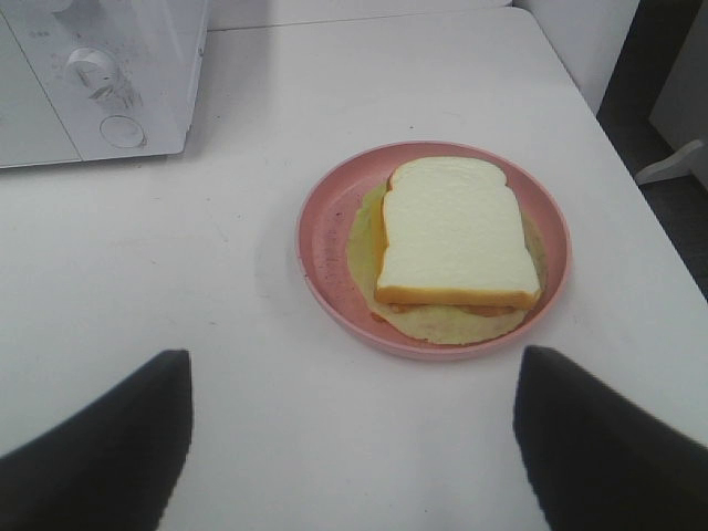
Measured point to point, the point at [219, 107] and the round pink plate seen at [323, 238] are 22.6 cm apart.
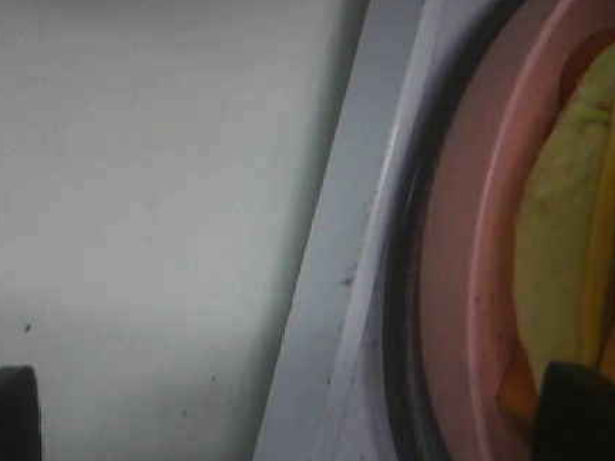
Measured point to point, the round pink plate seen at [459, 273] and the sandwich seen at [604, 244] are 6.5 cm apart.
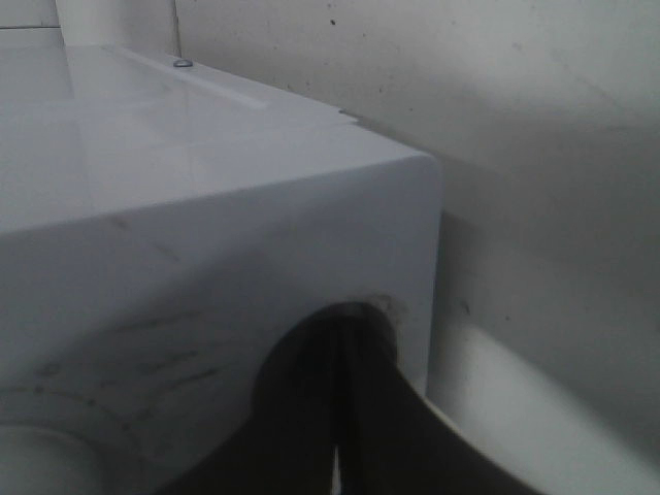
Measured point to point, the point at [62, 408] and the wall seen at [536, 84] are 10.0 cm apart.
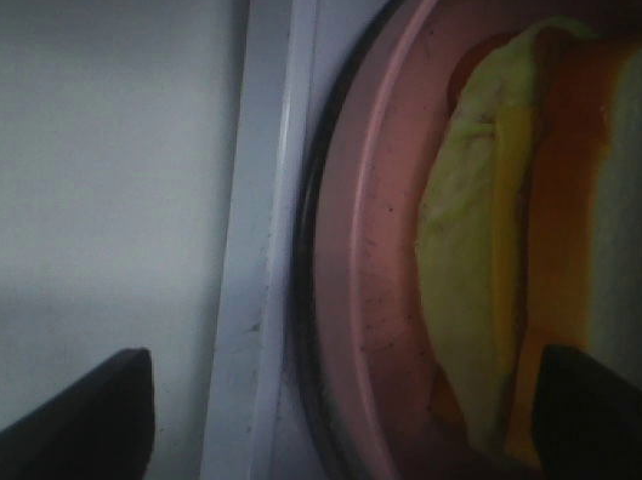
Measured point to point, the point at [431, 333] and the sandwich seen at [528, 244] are 4.1 cm apart.
